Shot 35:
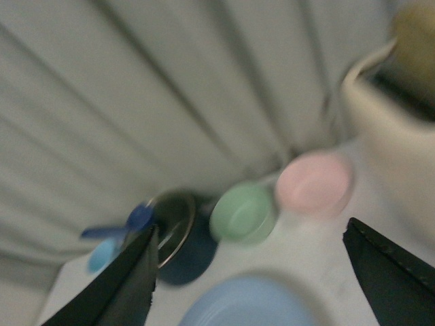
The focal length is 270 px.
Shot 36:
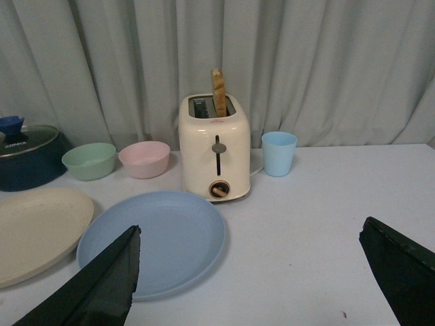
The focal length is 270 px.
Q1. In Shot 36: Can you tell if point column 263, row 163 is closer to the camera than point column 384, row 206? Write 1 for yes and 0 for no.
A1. 0

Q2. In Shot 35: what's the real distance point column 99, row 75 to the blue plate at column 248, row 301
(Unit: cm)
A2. Roughly 38.1 centimeters in a straight line.

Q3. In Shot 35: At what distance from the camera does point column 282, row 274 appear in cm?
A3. About 41.0 centimeters from the camera.

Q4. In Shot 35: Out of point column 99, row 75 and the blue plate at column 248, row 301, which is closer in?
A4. Point column 99, row 75, I think.

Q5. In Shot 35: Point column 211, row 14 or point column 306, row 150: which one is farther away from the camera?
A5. Point column 306, row 150 is more distant.

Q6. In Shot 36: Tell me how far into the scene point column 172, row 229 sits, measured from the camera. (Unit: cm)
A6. It's about 46.4 centimeters away.

